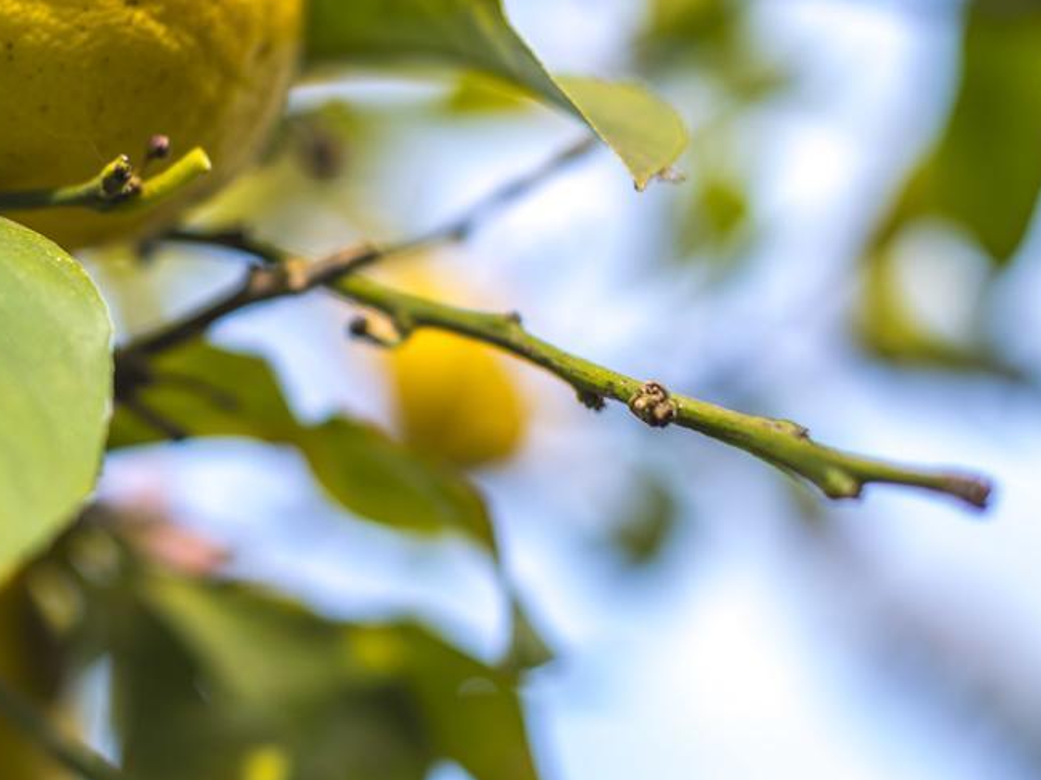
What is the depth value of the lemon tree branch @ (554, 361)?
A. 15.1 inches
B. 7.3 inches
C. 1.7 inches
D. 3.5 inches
A.
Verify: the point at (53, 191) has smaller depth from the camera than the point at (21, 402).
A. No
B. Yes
A.
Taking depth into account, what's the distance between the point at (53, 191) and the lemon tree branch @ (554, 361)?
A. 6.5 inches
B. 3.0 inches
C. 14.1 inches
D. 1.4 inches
B.
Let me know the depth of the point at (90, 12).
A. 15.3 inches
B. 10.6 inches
A.
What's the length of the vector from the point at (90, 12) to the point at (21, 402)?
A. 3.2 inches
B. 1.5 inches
A.
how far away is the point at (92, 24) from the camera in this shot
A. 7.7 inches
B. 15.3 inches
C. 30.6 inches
B.
